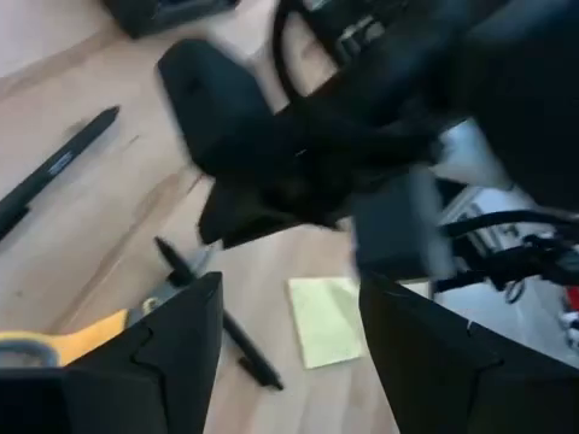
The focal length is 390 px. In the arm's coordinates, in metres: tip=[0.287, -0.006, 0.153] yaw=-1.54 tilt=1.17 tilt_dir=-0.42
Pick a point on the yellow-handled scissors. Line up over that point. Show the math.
Yellow-handled scissors: at (54, 350)
Where the gripper would land: (65, 382)
Offset right in the picture ≈ -0.011 m
Offset up in the picture ≈ 0.013 m
Picture right, in the arm's axes = (cos(yaw), sin(yaw)) = (cos(-1.54), sin(-1.54)) = (0.031, -1.000)
Picture up, in the arm's axes = (-sin(yaw), cos(yaw)) = (1.000, 0.031)
Move = offset right * picture right + offset up * picture up = -0.011 * (0.031, -1.000) + 0.013 * (1.000, 0.031) = (0.013, 0.011) m
Target = tip + move = (0.287, -0.006) + (0.013, 0.011) = (0.300, 0.005) m
Length of the move = sqrt(0.013^2 + 0.011^2) = 0.017 m
Lined up already (within 0.02 m)? 0.017 < 0.02, so yes
